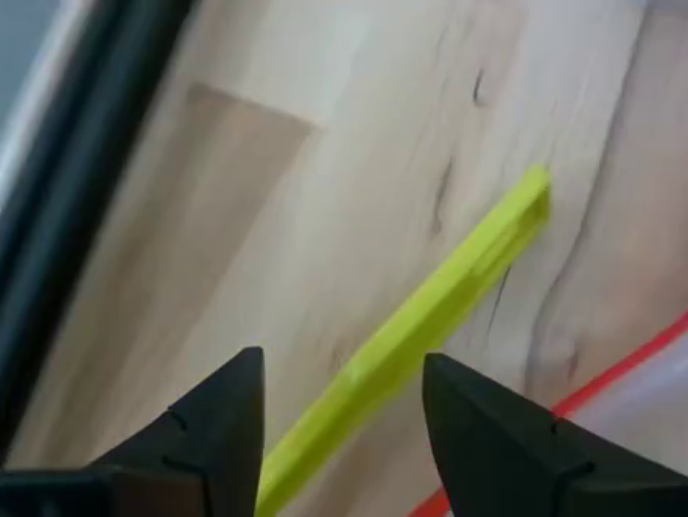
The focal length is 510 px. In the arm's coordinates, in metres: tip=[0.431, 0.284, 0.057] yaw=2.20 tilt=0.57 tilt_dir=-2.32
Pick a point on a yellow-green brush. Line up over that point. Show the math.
Yellow-green brush: pixel (408, 337)
Where the gripper would land: (353, 375)
Error right in the picture ≈ 0.014 m
Error up in the picture ≈ 0.009 m
Picture right, in the arm's axes = (cos(yaw), sin(yaw)) = (cos(2.20), sin(2.20)) = (-0.589, 0.808)
Picture up, in the arm's axes = (-sin(yaw), cos(yaw)) = (-0.808, -0.589)
Move = error right · picture right + error up · picture up = 0.014 · (-0.589, 0.808) + 0.009 · (-0.808, -0.589) = (-0.016, 0.006) m
New position = tip + move = (0.431, 0.284) + (-0.016, 0.006) = (0.415, 0.290) m
Length of the move = √((-0.016)² + 0.006²) = 0.017 m
Lined up to begin with (within 0.02 m)? 0.017 < 0.02, so yes
